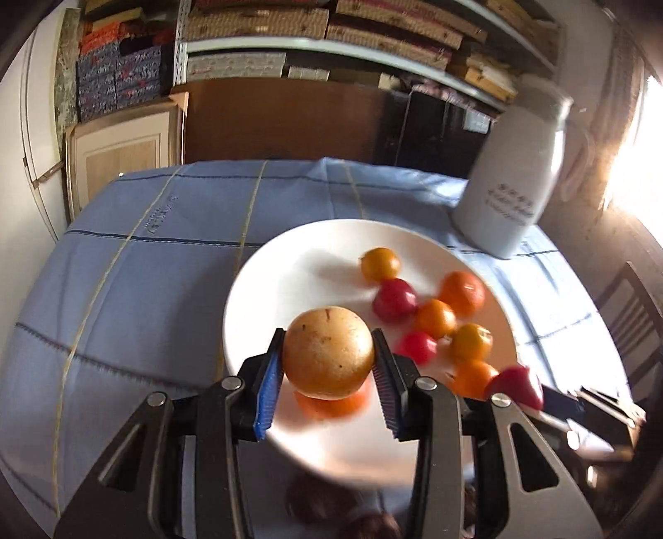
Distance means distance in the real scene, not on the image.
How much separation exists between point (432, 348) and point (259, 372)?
0.466 ft

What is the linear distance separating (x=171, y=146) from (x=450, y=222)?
3.145 ft

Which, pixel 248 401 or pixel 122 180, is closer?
pixel 248 401

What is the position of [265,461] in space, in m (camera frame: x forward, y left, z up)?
(0.130, 0.041, -0.123)

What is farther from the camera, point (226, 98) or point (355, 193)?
point (226, 98)

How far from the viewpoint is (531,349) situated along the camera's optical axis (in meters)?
0.223

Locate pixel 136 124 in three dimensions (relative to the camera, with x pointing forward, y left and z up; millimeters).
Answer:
(647, 741, 577)

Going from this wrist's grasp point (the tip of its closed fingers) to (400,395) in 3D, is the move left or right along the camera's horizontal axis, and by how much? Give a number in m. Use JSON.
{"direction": "right", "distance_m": 0.023}

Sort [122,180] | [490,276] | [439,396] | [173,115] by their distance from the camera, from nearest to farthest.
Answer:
1. [439,396]
2. [490,276]
3. [122,180]
4. [173,115]

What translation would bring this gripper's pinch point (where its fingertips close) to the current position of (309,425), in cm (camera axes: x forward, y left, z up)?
(0.9, 1.1, -6.1)

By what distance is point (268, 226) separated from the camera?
301mm

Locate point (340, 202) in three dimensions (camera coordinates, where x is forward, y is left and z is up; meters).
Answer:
(0.366, -0.019, 0.104)

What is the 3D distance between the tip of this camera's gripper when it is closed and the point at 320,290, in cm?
10.7

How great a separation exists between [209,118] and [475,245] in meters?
0.976

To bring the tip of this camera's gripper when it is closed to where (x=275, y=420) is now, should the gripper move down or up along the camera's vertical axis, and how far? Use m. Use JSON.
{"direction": "down", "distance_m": 0.050}

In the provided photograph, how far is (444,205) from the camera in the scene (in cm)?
42.2

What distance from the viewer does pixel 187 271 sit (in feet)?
0.756

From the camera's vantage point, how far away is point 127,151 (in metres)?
0.689

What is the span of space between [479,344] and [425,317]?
0.051 m

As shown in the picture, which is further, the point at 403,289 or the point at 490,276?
the point at 490,276

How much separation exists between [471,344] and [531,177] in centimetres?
27.2

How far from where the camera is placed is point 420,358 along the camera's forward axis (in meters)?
0.175

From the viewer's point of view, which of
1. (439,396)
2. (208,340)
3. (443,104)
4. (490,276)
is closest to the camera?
(439,396)

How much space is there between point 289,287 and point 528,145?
14.50 inches

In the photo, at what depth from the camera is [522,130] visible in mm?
236

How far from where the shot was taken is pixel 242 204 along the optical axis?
326 mm

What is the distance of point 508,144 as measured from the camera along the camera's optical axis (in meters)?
0.260
